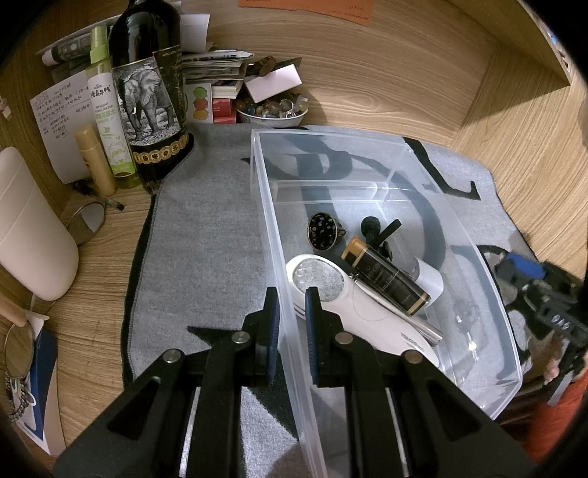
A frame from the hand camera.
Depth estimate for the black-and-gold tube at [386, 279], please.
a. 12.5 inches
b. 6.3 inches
b

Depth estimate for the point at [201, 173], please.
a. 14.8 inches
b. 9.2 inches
b

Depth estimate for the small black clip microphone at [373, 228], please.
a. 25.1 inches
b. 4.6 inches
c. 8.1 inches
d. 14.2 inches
c

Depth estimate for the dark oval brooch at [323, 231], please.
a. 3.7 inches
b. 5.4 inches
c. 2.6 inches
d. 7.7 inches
d

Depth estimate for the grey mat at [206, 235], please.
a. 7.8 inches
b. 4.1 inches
a

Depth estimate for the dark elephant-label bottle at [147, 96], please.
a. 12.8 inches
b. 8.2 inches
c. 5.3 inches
c

